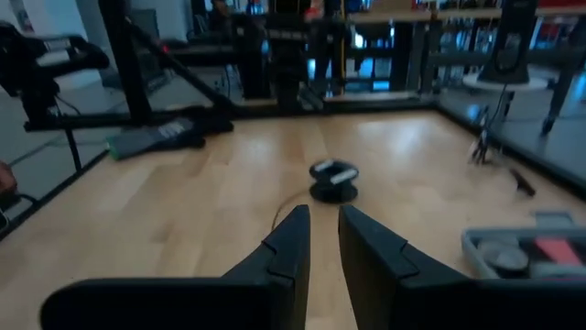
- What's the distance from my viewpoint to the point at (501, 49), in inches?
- It's about 61 inches away.
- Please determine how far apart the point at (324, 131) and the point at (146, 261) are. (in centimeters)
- That's roughly 43 centimeters.
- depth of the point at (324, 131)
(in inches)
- It's about 25 inches away.
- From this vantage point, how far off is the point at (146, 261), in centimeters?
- I'd estimate 31 centimeters.
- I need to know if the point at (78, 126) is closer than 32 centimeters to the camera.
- no
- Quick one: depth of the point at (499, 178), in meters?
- 0.44 meters from the camera.
